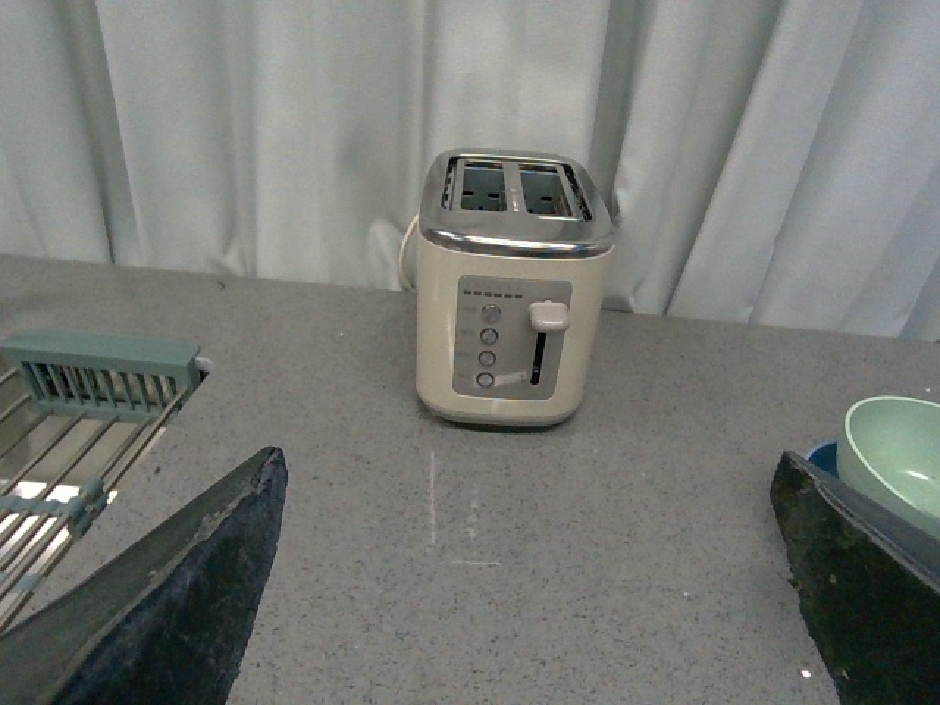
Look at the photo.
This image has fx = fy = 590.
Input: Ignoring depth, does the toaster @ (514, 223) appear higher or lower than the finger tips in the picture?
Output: higher
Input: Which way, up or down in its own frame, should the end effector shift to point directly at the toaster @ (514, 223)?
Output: down
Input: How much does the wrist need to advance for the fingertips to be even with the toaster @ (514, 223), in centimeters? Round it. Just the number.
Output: 34
